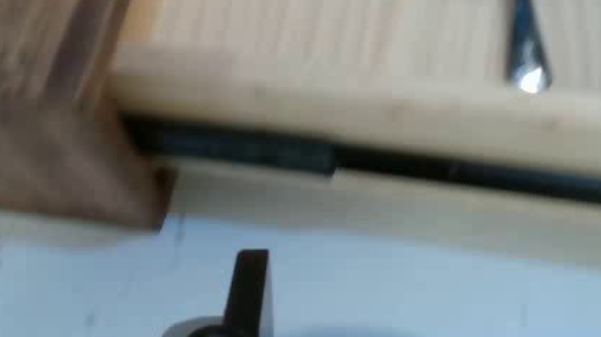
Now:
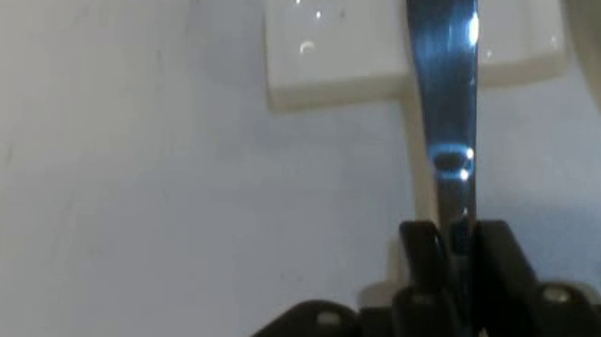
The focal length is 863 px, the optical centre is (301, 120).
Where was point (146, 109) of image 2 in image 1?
out of view
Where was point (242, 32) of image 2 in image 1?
out of view
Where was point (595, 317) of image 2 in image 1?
on the gripper
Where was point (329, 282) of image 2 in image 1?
out of view
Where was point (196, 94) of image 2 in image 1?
out of view
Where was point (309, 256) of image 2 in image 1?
out of view
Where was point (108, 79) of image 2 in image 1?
out of view
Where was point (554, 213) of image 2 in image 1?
out of view
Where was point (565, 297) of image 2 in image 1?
on the gripper
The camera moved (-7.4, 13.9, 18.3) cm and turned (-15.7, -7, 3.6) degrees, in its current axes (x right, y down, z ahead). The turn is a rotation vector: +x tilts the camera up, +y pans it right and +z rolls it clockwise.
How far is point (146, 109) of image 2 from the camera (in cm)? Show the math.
Match in image 1: out of view, so can't triangulate
Estimated depth ≈ 24.7 cm
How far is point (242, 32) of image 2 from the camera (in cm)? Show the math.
Match in image 1: out of view, so can't triangulate
Estimated depth ≈ 24.6 cm
